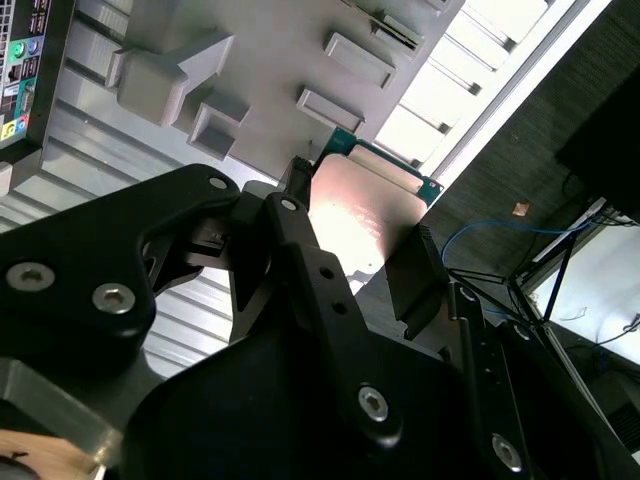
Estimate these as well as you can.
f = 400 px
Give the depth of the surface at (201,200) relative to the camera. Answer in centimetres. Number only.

9.8

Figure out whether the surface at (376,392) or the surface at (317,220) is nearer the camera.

surface at (376,392)

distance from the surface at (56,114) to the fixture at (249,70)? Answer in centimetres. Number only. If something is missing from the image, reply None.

18.5

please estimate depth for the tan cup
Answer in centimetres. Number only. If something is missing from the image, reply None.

None

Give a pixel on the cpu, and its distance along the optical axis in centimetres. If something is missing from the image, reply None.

(365,215), 14.8 cm

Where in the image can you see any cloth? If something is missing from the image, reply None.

None

